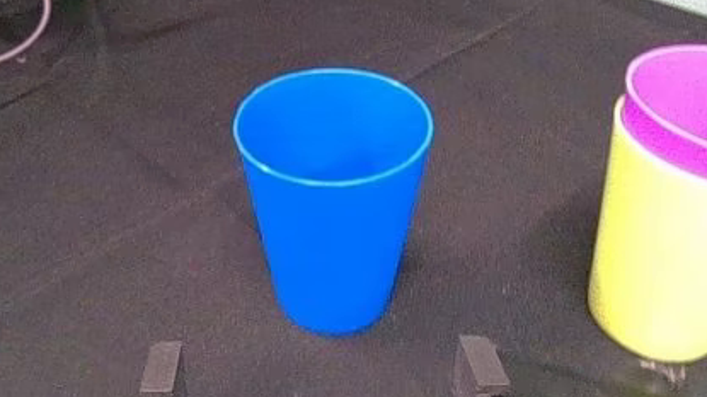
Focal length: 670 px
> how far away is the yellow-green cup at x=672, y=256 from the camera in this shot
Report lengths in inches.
Estimated at 7.9 in.
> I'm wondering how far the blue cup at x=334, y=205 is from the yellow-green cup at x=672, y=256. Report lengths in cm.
Straight line: 10.3 cm.
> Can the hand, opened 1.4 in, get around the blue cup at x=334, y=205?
Nope
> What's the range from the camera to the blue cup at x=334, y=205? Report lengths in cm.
The depth is 19.8 cm.
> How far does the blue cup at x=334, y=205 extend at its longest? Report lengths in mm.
Best guess, 94 mm.
